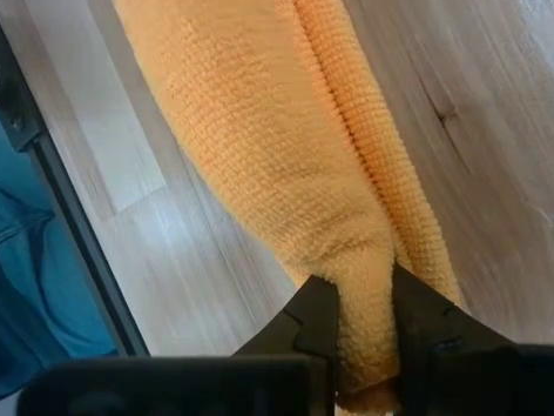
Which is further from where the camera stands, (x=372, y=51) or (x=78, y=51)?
(x=78, y=51)

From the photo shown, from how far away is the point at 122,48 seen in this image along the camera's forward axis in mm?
153

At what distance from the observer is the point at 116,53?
155mm

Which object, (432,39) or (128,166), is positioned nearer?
(432,39)

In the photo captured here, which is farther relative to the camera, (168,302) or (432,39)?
(168,302)

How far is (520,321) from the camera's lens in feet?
0.346

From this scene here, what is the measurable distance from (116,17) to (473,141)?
140mm

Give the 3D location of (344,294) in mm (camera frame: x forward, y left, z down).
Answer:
(83, -15, 19)

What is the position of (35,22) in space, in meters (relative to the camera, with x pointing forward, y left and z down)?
(0.172, 0.102, -0.079)

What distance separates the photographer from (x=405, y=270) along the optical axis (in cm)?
9.3

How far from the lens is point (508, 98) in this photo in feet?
0.313

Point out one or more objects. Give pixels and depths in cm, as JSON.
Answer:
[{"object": "table", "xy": [524, 173], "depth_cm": 9.7}]

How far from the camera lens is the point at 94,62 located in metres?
0.161

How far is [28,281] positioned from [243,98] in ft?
2.135

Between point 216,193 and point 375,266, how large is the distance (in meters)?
0.045

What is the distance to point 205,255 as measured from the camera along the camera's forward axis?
0.520ft

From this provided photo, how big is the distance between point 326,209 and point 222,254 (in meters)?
0.073

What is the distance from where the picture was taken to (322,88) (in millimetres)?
100
